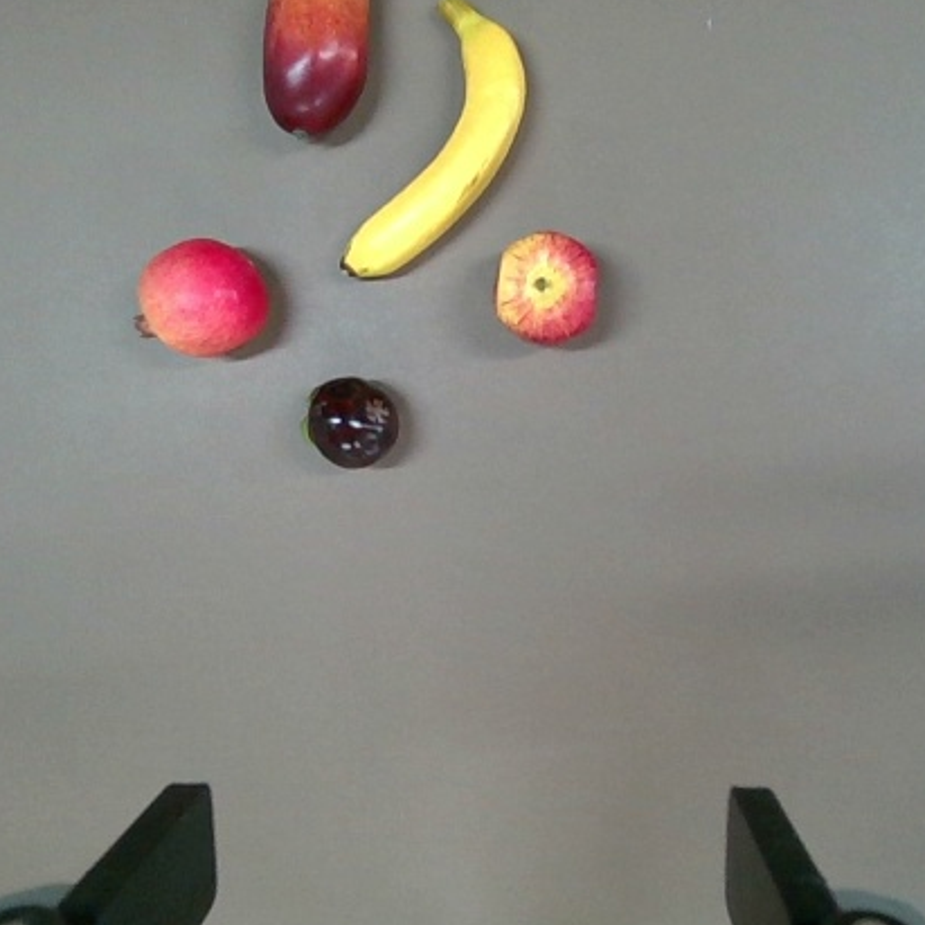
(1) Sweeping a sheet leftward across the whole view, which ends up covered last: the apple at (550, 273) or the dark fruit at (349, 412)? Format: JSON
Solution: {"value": "the dark fruit"}
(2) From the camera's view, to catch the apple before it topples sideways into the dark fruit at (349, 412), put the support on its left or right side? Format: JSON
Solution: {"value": "left"}
